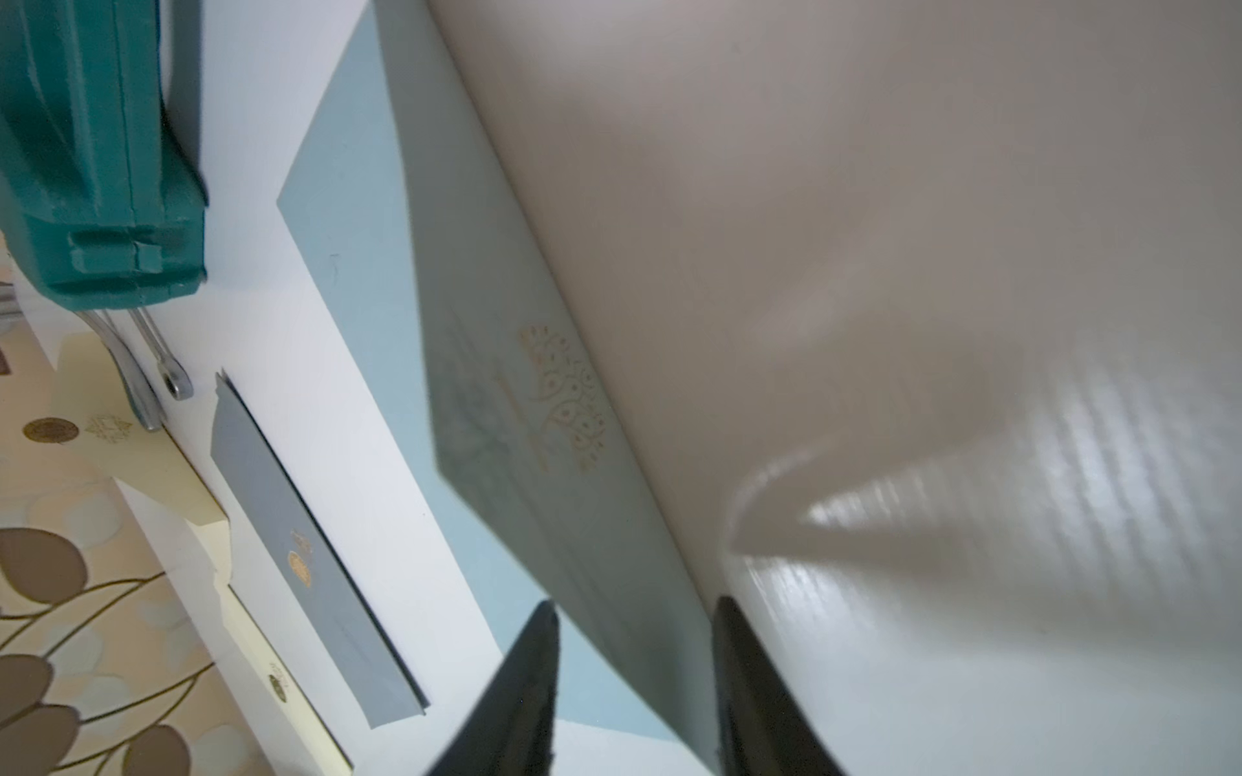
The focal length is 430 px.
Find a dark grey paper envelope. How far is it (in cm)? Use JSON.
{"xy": [377, 677], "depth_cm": 27.3}
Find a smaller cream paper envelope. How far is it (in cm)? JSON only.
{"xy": [140, 456], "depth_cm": 34.5}
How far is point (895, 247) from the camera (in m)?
0.076
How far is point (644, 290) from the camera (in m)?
0.104
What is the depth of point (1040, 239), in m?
0.067
